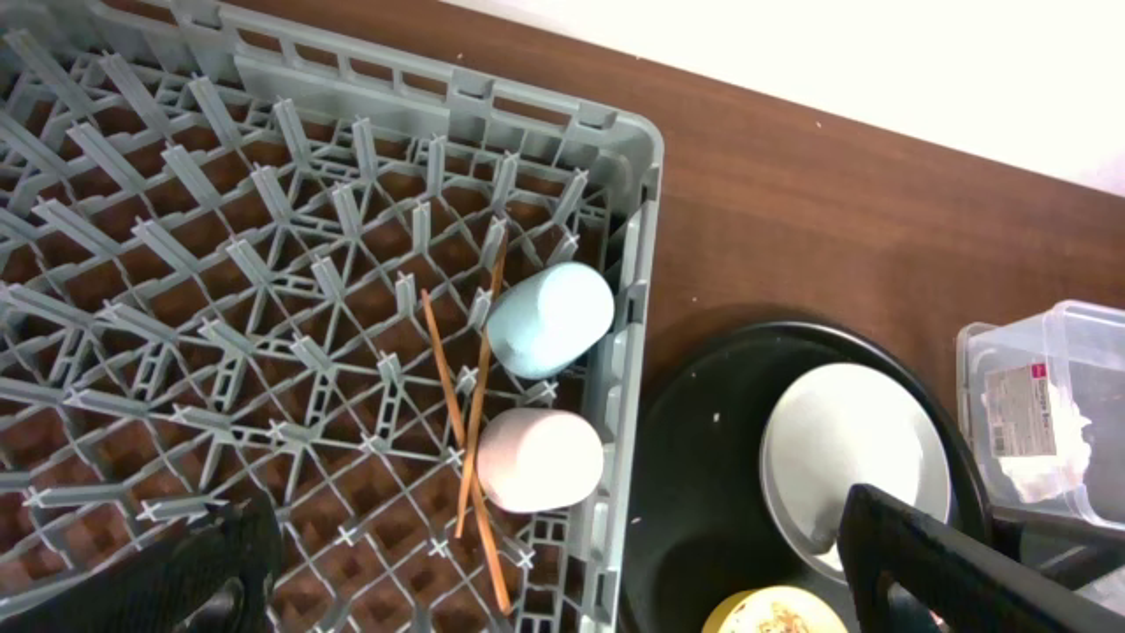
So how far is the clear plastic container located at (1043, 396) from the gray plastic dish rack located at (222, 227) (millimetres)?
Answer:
683 mm
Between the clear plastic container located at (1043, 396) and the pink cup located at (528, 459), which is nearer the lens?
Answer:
the pink cup
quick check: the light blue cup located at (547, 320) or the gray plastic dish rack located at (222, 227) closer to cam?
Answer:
the light blue cup
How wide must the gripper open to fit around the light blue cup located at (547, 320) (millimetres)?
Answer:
64 mm
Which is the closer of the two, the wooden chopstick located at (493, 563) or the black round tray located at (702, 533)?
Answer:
the wooden chopstick
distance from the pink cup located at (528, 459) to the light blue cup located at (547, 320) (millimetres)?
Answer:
88 mm
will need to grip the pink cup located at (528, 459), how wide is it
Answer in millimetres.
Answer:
62 mm
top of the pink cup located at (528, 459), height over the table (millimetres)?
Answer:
110 mm
